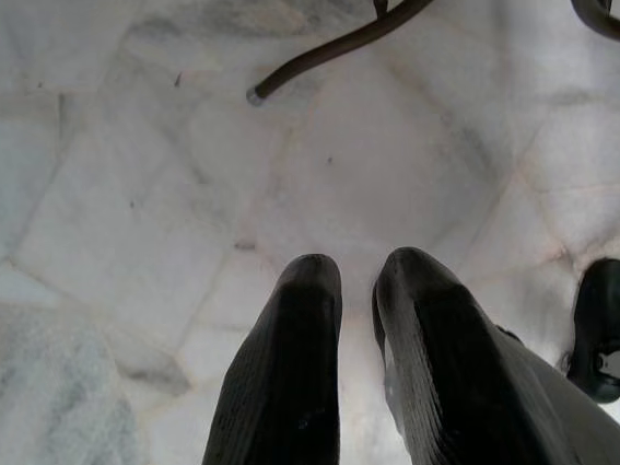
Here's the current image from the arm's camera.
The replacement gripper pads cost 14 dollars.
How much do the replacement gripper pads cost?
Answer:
14 dollars
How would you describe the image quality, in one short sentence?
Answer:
The image is a little soft and grainy, but the main shapes are easy to make out.
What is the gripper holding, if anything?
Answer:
Nothing
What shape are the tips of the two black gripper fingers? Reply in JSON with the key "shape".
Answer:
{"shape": "rounded"}
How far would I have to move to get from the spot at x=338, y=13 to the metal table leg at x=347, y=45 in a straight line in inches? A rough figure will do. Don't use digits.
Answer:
six inches
